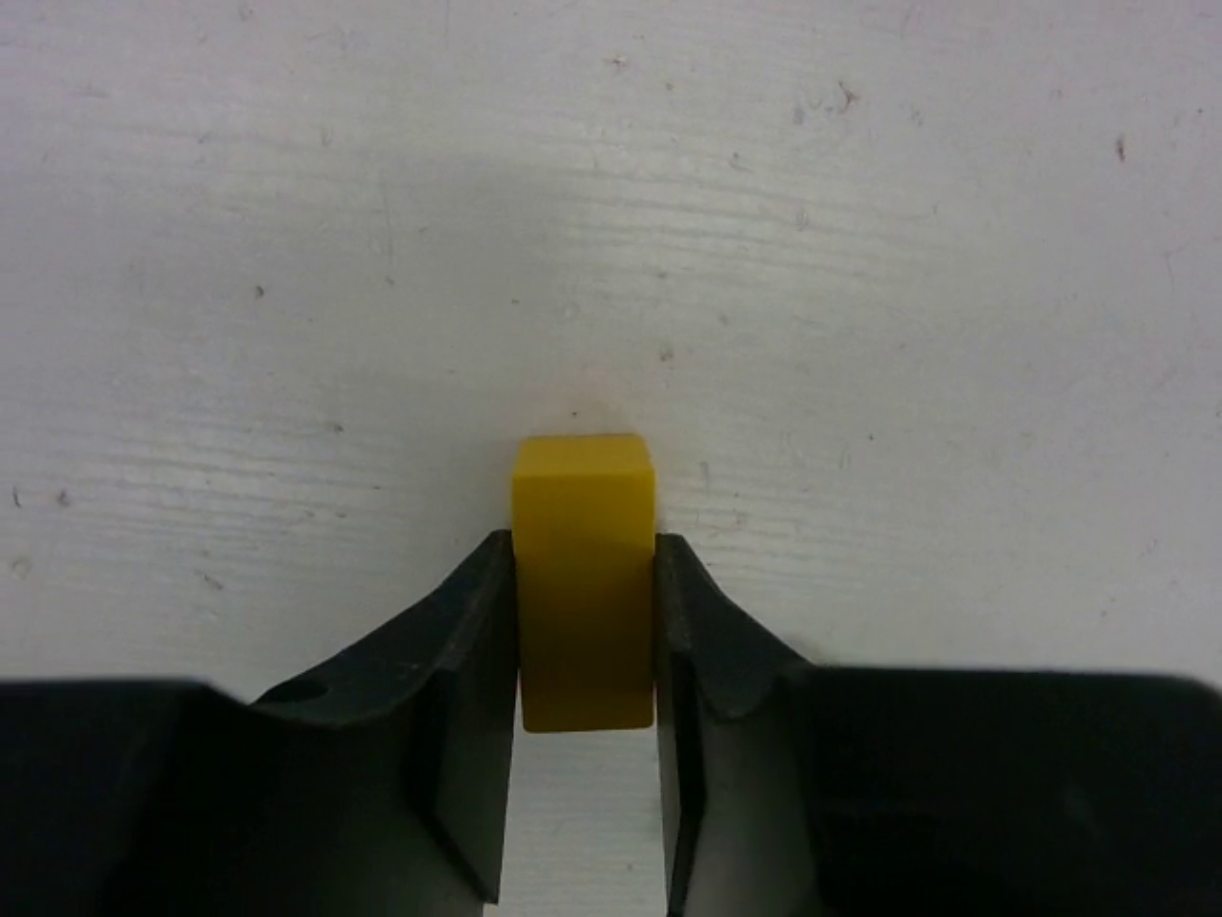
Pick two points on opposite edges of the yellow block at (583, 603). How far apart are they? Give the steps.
Physical span ≈ 5.4 cm
Edges: (583, 438), (583, 728)
Apparent span = 728 − 438 = 290 px
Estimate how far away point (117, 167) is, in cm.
12.5
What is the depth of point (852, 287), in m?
0.148
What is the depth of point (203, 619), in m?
0.148
